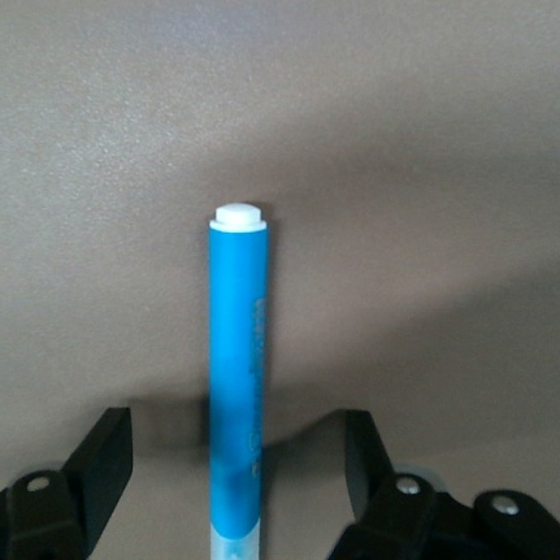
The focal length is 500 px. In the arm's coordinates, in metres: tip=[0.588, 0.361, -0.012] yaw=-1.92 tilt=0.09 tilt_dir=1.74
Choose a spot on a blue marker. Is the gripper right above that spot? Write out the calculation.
Blue marker: at (241, 377)
Spot straight below the gripper: (243, 433)
Offset right in the picture ≈ 0.003 m
Offset up in the picture ≈ 0.028 m
Picture right, in the arm's axes = (cos(yaw), sin(yaw)) = (cos(-1.92), sin(-1.92)) = (-0.342, -0.940)
Picture up, in the arm's axes = (-sin(yaw), cos(yaw)) = (0.940, -0.342)
Move = offset right × picture right + offset up × picture up = 0.003 × (-0.342, -0.940) + 0.028 × (0.940, -0.342) = (0.025, -0.012) m
New position = tip + move = (0.588, 0.361) + (0.025, -0.012) = (0.613, 0.349) m
Distance to move = √(0.025² + (-0.012)²) = 0.028 m
Lined up (within 0.02 m)? 0.028 ≥ 0.02, so no
